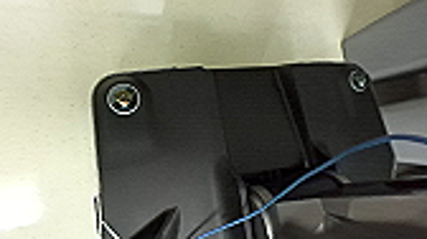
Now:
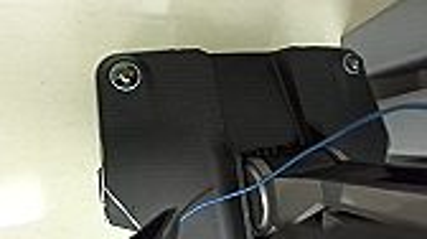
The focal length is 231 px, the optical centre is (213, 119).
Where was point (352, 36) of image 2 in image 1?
[352, 41]
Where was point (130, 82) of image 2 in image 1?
[130, 105]
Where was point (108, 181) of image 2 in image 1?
[105, 214]
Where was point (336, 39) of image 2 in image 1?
[336, 44]
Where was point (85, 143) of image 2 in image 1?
[80, 160]
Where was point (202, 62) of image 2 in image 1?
[204, 82]
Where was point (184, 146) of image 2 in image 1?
[186, 173]
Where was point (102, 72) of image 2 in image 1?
[100, 94]
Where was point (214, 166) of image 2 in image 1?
[218, 194]
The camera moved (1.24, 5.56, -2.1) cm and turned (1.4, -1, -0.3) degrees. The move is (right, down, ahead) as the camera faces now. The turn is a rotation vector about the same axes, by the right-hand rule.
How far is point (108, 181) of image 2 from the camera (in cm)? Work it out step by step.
Same point in image 1: (105, 214)
Lens distortion: small
Without the rotation = (105, 214) rotated by (-1.4, 1, 0.3) degrees = (108, 219)
Disparity in y = 219 - 181 = 38 px
Pixels from centre = 219 - 119 = 100 px
Depth = (focal length · move down - pixels from centre · move ahead) / disparity = (231 · 5.56 - 100 · (-2.1)) / 38 = (1284.36 - (-210)) / 38 = 1494.36 / 38 = 39.3 cm
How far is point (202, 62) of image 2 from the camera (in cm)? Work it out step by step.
Same point in image 1: (204, 82)
Lens distortion: small
Without the rotation = (204, 82) rotated by (-1.4, 1, 0.3) degrees = (208, 88)
Disparity in y = 88 - 62 = 26 px
Pixels from centre = 88 - 119 = -31 px
Depth = (focal length · move down - pixels from centre · move ahead) / disparity = (231 · 5.56 - (-31) · (-2.1)) / 26 = (1284.36 - 65.1) / 26 = 1219.26 / 26 = 46.9 cm
